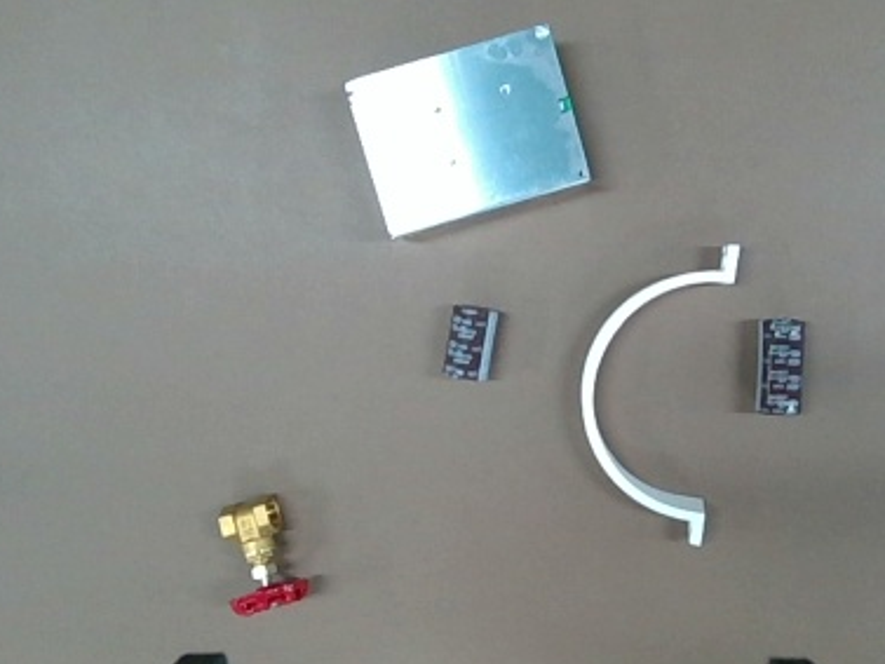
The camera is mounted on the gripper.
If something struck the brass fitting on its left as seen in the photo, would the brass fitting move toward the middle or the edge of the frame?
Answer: the middle
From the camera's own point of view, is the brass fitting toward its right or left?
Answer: left
